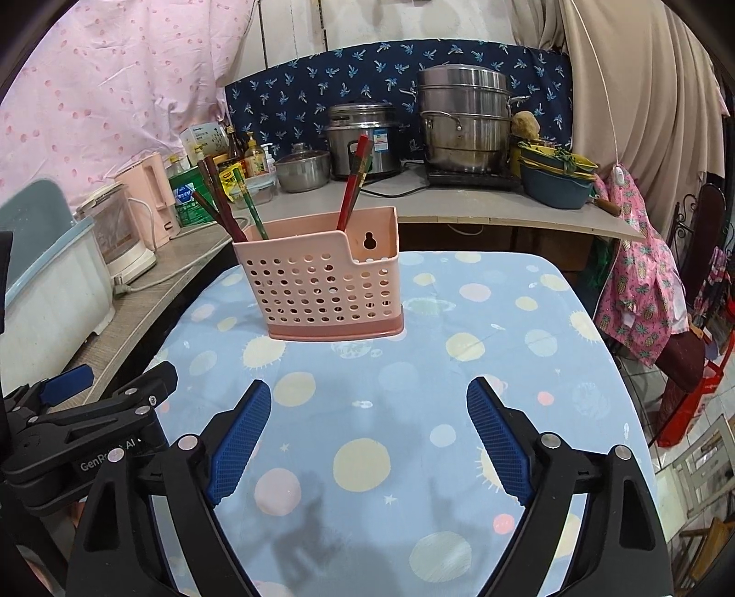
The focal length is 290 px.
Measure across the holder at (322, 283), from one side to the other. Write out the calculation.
Real span ≈ 15.9 cm
Edges: (313, 214), (326, 341)
Span in pixels = √((326 - 313)² + (341 - 214)²) = 128 px
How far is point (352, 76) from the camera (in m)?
0.808
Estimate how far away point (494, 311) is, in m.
0.364
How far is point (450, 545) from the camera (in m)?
0.159
